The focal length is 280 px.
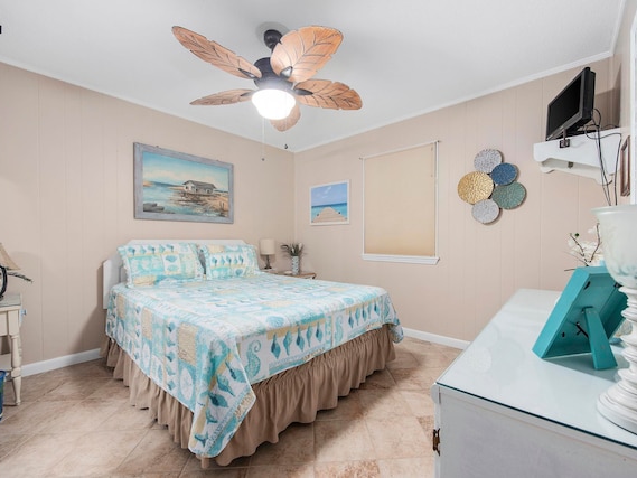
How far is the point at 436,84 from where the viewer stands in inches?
100

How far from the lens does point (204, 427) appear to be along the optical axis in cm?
132

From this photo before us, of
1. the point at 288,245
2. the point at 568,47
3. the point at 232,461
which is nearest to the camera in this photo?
the point at 232,461

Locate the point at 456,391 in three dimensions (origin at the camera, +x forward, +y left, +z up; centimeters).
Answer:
(64, -33, -36)

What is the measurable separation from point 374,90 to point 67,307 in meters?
3.50

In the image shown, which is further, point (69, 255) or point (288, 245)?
point (288, 245)

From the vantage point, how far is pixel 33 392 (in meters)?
2.21

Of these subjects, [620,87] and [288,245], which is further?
[288,245]

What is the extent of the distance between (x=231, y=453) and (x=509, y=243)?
2699 millimetres

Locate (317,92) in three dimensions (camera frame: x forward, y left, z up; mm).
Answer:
(1983, -1, 1040)

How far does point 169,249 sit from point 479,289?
3.17m

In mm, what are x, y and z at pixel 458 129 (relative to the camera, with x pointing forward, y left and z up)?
(2832, -1465, 1140)

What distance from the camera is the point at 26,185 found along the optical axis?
8.12 ft

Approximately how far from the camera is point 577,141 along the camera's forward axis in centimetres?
169

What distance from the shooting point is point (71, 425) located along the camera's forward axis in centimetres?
182

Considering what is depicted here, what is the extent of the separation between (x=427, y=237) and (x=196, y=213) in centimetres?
273

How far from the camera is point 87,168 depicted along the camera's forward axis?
277 centimetres

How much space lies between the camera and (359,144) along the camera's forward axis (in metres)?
3.69

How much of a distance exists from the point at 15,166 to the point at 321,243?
3180mm

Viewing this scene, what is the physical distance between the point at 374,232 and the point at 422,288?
2.98ft

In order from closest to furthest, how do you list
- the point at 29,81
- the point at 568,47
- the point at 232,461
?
the point at 232,461
the point at 568,47
the point at 29,81

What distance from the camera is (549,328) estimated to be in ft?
2.61

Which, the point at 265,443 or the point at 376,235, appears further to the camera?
the point at 376,235
